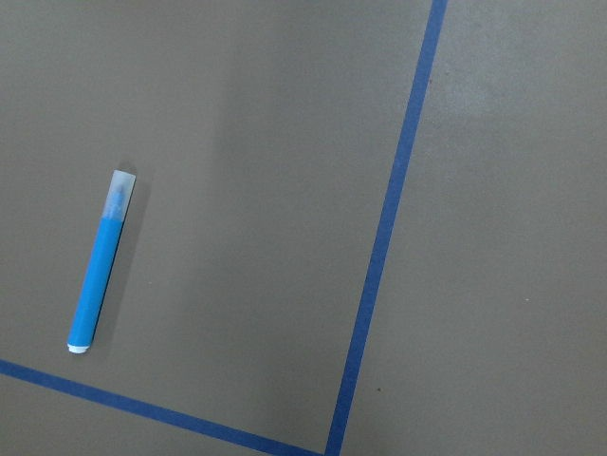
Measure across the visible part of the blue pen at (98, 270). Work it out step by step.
Physical size ~ 13.3 cm
Edges: (76, 352), (125, 172)
Size in the image = sqrt((125 - 76)**2 + (352 - 172)**2) = 187 px
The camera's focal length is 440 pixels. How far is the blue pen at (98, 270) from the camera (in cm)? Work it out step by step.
Depth = focal length * physical size / size in the image = 440 * 13.3 / 187 = 31.3 cm
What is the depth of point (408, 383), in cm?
29.4
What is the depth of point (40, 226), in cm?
33.0
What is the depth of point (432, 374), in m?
0.293
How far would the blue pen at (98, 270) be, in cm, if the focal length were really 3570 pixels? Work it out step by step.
Depth = focal length * physical size / size in the image = 3570 * 13.3 / 187 = 253.9 cm
